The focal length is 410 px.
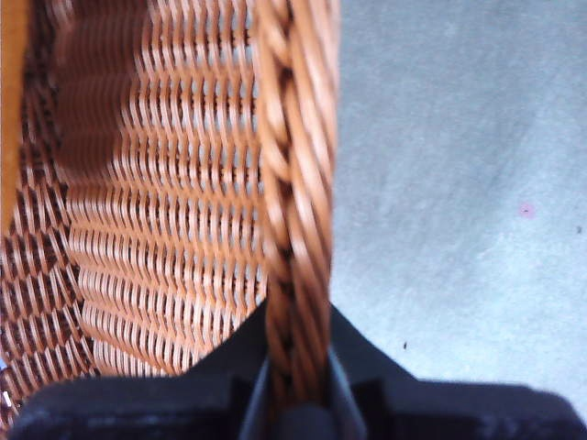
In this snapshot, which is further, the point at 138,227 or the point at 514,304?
the point at 514,304

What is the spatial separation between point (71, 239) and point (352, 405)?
20.2 centimetres

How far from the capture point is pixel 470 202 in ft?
0.986

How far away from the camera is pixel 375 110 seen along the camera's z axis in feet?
1.009

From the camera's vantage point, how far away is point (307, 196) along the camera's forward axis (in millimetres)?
83

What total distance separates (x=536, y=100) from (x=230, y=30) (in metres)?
0.231

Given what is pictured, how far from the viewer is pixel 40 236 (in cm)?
22.0

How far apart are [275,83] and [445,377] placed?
0.295 m

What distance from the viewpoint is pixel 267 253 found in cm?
8.9

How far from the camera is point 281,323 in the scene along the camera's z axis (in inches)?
3.51

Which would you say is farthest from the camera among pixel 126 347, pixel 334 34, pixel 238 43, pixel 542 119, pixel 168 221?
pixel 542 119

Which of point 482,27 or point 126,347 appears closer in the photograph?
point 126,347

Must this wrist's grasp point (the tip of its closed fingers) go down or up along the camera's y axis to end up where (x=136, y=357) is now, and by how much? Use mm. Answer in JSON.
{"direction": "down", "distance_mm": 42}

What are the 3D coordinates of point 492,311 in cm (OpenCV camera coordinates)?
(14.0, 6.8, 30.4)

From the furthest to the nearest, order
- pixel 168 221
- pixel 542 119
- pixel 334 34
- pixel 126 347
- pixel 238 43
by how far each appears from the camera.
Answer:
pixel 542 119, pixel 126 347, pixel 168 221, pixel 238 43, pixel 334 34

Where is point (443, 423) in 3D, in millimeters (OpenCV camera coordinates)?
(18, 26, 53)

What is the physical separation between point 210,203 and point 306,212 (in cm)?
9.9

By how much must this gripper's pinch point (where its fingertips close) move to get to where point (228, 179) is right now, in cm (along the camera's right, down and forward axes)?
(-2.9, -4.2, 3.5)

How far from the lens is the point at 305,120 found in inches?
3.21

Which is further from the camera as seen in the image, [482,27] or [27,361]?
[482,27]

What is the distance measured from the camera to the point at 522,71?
0.948 ft

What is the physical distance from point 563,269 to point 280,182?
0.934ft

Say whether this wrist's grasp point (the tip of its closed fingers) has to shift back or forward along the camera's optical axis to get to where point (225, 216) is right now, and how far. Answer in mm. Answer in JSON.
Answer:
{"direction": "forward", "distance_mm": 38}

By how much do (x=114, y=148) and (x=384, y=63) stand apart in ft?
0.659

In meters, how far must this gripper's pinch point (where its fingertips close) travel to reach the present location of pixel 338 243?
0.190

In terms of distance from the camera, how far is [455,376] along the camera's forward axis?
0.311m

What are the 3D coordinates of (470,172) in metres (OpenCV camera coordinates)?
(0.123, -0.033, 0.299)
